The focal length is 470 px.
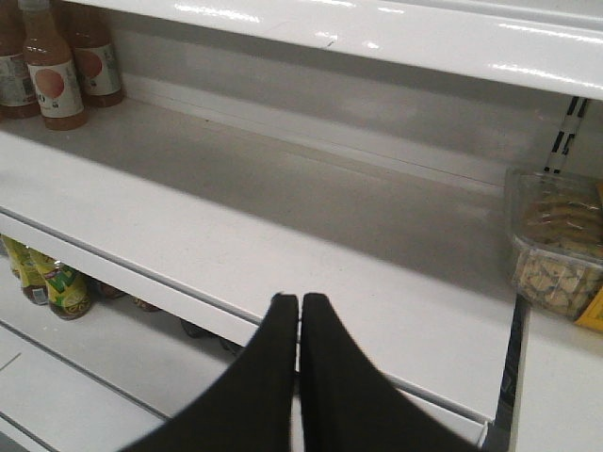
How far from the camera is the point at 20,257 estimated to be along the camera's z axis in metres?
0.800

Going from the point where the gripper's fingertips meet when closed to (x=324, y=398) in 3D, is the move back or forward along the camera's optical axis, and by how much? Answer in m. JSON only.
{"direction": "back", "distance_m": 0.048}

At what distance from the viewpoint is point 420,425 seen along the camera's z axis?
65 mm

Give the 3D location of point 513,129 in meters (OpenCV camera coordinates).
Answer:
(0.261, -0.102, 0.582)

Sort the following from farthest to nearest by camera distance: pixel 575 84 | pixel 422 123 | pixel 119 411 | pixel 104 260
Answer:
pixel 119 411, pixel 422 123, pixel 104 260, pixel 575 84

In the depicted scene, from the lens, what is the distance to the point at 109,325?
821 mm

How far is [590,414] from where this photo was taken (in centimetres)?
37.9

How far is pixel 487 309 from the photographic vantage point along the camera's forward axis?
0.472 metres

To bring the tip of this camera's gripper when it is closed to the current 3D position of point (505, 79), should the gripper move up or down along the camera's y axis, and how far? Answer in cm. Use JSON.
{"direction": "up", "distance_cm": 9.4}

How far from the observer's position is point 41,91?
2.384 ft

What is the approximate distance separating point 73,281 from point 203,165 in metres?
0.323

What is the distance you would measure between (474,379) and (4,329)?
0.788 metres

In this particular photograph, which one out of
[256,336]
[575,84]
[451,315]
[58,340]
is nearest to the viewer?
[256,336]

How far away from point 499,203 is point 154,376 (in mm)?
577

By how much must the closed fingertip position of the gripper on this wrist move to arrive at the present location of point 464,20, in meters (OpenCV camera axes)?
(0.078, -0.123, 0.107)

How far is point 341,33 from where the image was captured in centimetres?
25.6

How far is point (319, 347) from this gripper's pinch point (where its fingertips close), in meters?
0.032

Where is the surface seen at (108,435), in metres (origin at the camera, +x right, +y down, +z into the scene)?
(-0.278, 0.322, 0.674)

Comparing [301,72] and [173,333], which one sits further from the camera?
[173,333]

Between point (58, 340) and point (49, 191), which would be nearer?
point (49, 191)

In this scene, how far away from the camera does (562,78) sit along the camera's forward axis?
21.8 cm

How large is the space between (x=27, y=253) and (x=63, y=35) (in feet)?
1.197

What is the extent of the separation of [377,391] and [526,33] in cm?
20.3

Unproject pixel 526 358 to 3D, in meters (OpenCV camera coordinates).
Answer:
(0.200, 0.132, 0.423)

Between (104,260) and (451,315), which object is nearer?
(451,315)

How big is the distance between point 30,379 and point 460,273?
0.676m

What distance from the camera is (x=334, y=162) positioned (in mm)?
702
